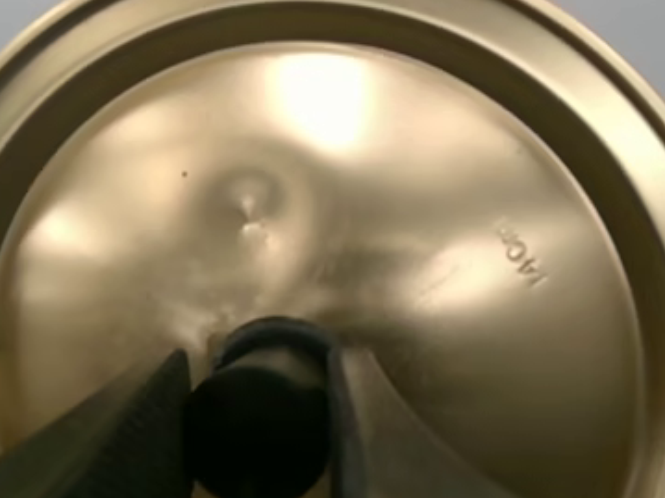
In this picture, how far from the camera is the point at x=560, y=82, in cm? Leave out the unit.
14.5
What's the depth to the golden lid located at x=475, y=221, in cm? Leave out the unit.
14.9
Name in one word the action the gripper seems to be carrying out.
Grasping
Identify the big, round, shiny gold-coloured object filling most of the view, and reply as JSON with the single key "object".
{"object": "metal lid"}
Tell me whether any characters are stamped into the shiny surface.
Yes, on the right side.
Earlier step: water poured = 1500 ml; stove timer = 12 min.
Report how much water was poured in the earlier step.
The amount of water poured was 1500 ml.
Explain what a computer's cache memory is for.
Cache memory keeps frequently used data close to the processor so it can be reached faster.
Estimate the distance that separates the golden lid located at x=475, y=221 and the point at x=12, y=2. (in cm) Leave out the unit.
34.1
